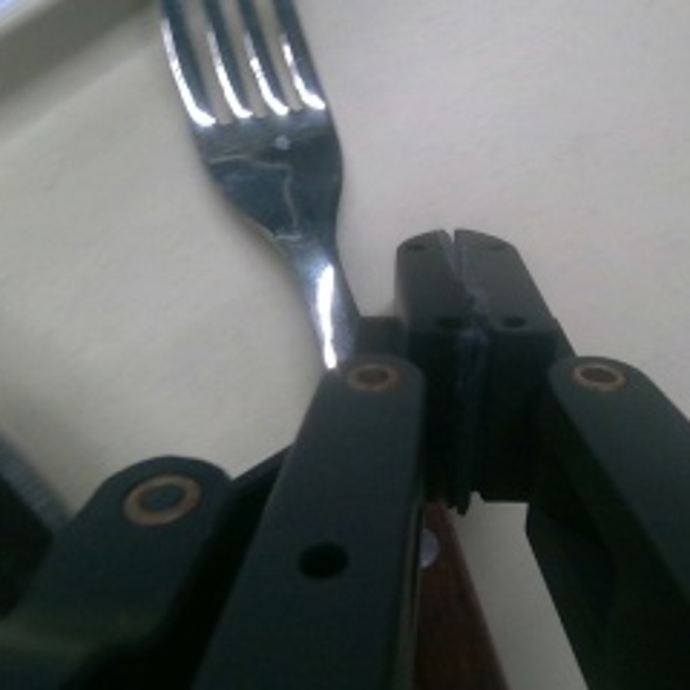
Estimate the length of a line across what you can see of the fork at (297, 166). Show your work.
True size ≈ 2.2 cm
Edges: (223, 191), (340, 152)
Size in the image = √((340 - 223)² + (191 - 152)²) = 123 px
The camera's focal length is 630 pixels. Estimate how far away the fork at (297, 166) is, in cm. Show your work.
Distance from the camera = focal length × true size / size in the image = 630 × 2.2 / 123 = 11.3 cm
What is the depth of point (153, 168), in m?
0.110
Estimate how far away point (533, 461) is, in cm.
8.7
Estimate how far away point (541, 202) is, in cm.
11.9
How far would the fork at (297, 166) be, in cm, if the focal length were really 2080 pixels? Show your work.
Distance from the camera = focal length × true size / size in the image = 2080 × 2.2 / 123 = 37.2 cm
